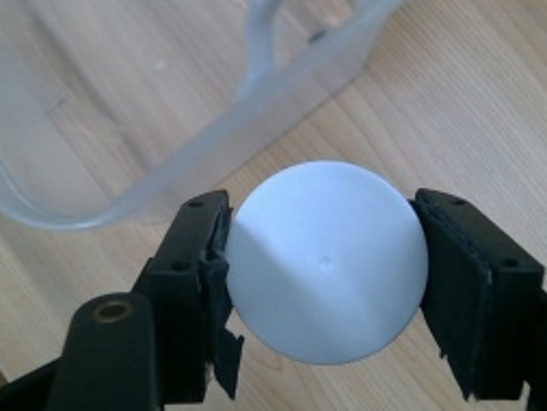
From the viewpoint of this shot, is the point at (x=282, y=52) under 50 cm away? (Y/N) Y
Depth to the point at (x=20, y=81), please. 27.0 cm
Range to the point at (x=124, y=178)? 26.3 cm
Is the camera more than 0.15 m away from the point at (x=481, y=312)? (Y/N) N
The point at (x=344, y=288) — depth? 8.6 cm
